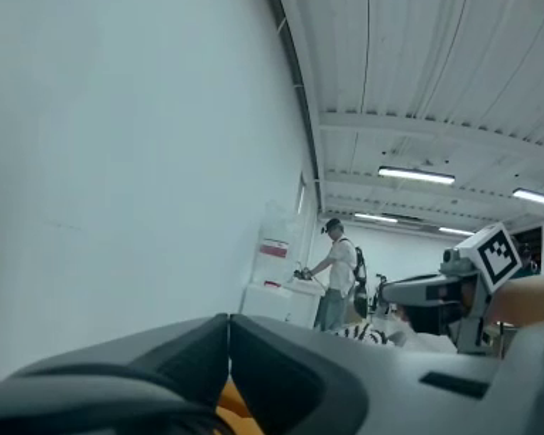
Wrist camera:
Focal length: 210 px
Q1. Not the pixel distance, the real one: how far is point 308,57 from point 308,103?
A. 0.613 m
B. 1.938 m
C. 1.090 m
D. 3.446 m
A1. A

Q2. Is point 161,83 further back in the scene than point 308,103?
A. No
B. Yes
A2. A

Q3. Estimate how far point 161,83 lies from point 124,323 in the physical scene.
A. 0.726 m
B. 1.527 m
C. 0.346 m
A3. A

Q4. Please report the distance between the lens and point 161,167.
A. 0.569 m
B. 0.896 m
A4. A

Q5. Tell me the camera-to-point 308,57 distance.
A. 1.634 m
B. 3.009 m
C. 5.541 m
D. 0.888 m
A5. A

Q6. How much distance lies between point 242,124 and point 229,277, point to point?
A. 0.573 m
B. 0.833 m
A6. B

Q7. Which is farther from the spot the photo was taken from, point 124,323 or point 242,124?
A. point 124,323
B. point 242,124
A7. B

